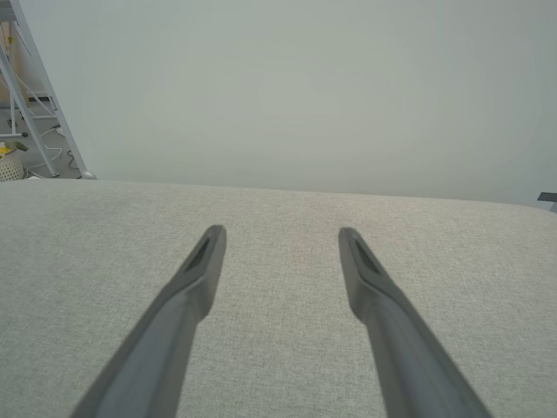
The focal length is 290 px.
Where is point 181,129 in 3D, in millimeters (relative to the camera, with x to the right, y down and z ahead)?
(-229, -188, 668)

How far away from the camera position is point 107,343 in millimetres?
236

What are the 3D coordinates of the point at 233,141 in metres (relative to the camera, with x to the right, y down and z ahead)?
(-0.104, -0.156, 0.655)

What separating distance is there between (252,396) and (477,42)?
0.593 meters

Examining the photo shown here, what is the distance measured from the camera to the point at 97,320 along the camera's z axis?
0.254 meters

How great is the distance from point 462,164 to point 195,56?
0.581 metres

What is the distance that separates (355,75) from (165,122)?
437 mm

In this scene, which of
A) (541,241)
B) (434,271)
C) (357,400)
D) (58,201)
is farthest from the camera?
(58,201)

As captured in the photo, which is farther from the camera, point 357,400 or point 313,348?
point 313,348

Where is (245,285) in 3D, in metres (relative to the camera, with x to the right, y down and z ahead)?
(-0.033, 0.077, 0.285)

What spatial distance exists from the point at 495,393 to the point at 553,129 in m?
0.537

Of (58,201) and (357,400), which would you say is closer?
(357,400)

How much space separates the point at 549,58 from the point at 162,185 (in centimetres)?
67.5

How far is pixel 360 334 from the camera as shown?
24.2cm

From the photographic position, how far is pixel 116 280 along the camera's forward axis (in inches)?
11.52

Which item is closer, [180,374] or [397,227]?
[180,374]

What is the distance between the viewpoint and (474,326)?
0.249 meters

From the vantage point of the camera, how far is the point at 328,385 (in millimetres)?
210

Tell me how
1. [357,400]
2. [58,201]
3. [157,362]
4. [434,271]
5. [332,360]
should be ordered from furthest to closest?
1. [58,201]
2. [434,271]
3. [332,360]
4. [357,400]
5. [157,362]

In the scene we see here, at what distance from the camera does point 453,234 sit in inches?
14.17

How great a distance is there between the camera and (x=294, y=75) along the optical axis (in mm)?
548

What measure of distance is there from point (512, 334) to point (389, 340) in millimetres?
258

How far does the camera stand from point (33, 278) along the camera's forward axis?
0.971ft
